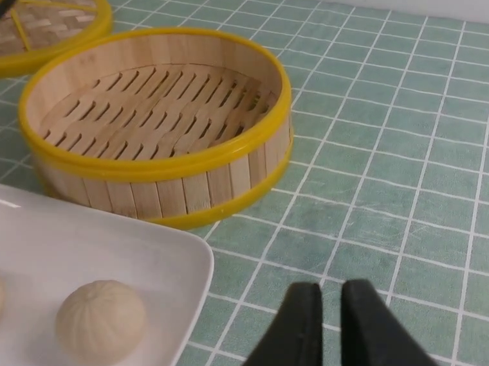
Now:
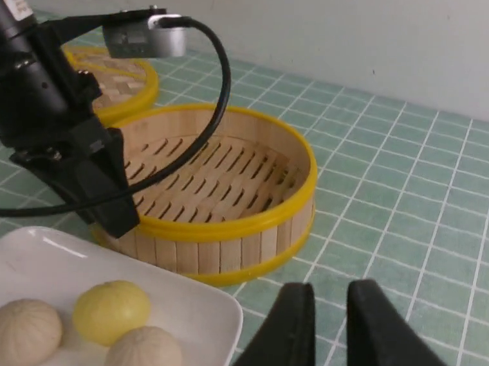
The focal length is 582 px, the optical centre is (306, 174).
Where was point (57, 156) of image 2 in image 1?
moved
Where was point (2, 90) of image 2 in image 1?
moved
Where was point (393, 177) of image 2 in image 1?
[380, 92]
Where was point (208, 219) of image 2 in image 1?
[170, 155]
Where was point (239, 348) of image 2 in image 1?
[212, 296]
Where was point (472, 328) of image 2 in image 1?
[478, 245]
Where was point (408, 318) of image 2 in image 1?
[405, 243]
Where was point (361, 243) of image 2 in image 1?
[348, 166]
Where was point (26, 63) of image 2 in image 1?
moved
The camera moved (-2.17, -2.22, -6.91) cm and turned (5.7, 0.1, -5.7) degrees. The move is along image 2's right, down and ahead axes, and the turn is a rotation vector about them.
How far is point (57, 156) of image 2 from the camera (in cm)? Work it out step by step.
Match in image 1: it moved, so can't triangulate
Estimated depth ≈ 38.3 cm
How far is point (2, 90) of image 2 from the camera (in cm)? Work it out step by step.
Match in image 1: it moved, so can't triangulate
Estimated depth ≈ 35.7 cm
